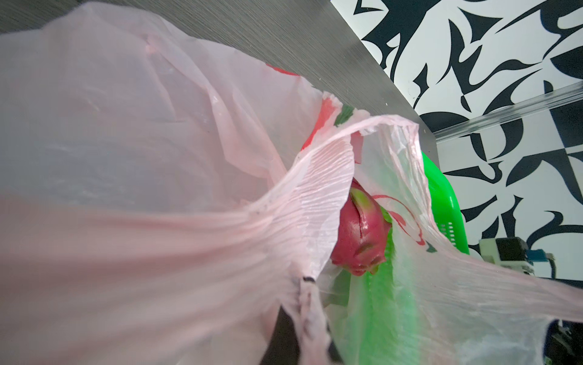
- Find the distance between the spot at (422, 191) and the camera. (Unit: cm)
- Its depth is about 16.4 cm.
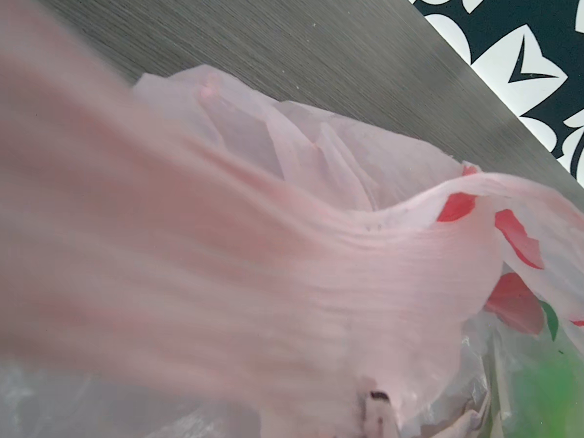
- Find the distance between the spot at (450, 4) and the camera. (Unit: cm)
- Its depth is about 41.0 cm.
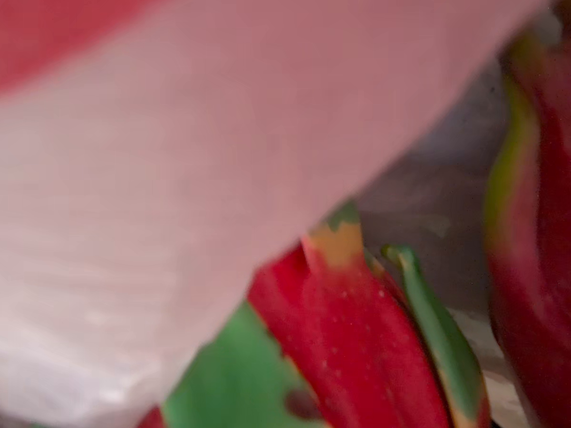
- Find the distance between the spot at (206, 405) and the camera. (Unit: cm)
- Its depth is about 6.8 cm.
